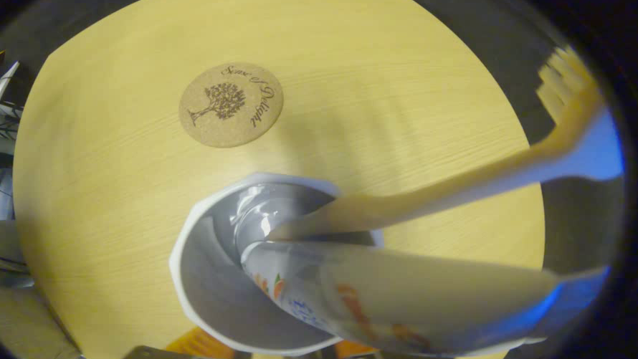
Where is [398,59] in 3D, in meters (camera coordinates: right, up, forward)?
(0.103, 0.168, 0.243)

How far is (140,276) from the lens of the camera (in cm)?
16.7

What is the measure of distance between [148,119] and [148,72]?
8.3cm

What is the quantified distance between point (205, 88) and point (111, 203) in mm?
176

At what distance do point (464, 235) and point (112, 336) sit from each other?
440mm

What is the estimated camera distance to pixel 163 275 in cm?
17.1

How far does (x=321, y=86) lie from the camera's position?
0.733 ft

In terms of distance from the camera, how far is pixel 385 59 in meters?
0.24

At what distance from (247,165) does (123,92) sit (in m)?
0.21

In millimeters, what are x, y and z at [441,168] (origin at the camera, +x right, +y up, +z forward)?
(127, 18, 221)

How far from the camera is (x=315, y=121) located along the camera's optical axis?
21.5 cm

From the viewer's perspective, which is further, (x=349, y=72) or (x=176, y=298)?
(x=349, y=72)

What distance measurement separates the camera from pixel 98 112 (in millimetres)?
191

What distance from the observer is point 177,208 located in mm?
188

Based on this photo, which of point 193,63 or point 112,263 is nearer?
point 112,263

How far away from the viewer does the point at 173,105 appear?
20.9 cm

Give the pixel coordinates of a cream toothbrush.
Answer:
[467, 182]
